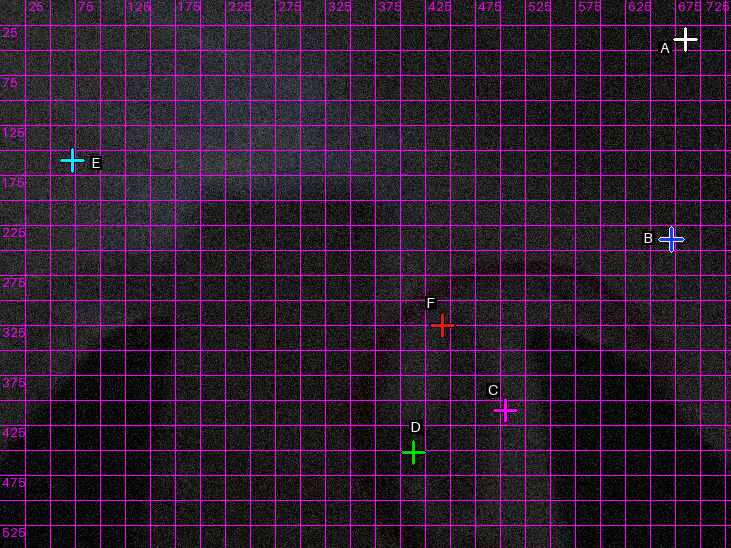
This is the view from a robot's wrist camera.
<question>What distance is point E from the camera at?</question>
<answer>About 17 cm.</answer>
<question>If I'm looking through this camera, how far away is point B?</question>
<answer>About 20 cm.</answer>
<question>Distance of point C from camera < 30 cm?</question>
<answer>Yes.</answer>
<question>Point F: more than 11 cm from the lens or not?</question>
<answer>Yes.</answer>
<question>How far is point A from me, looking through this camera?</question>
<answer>About 20 cm.</answer>
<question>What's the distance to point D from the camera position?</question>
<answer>About 19 cm.</answer>
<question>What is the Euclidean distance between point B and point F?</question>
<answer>About 7 cm.</answer>
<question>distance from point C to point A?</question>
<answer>About 12 cm.</answer>
